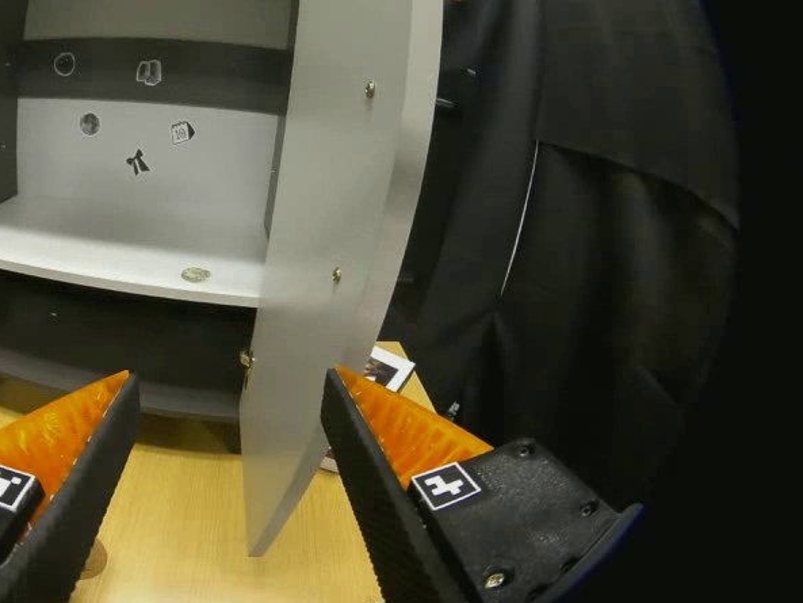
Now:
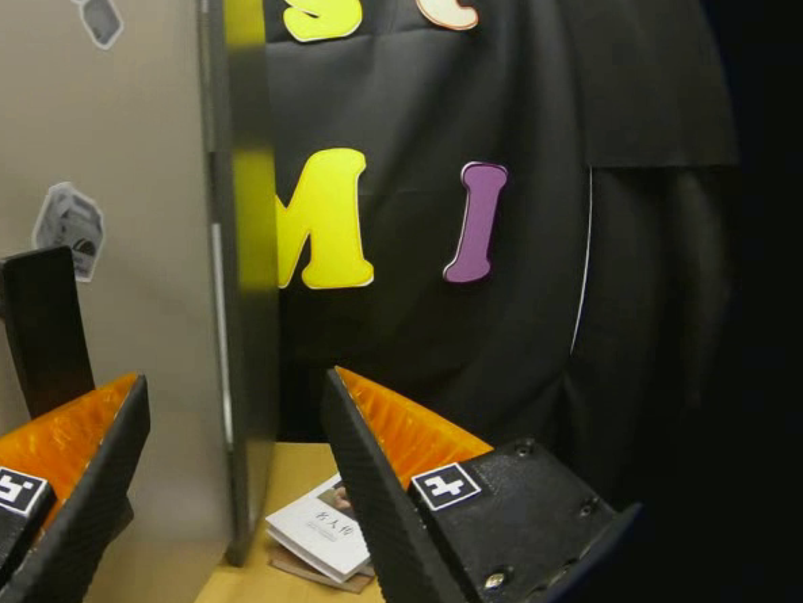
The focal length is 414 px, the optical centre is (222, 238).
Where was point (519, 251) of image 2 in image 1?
[464, 191]
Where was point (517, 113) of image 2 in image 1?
[485, 77]
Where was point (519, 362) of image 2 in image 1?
[455, 291]
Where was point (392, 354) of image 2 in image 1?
hidden
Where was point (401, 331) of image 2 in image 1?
hidden
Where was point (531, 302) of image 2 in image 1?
[471, 238]
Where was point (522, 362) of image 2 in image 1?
[457, 291]
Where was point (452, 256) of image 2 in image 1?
hidden
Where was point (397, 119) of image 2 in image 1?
hidden
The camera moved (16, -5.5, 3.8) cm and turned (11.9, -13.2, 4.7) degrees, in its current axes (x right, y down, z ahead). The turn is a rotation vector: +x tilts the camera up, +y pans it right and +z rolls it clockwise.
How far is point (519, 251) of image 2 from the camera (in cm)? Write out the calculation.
In image 1: (464, 191)
Lens distortion: too large to triangulate
Estimated depth ≈ 74.1 cm
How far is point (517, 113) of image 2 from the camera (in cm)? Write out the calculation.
In image 1: (485, 77)
Lens distortion: too large to triangulate
Estimated depth ≈ 68.4 cm
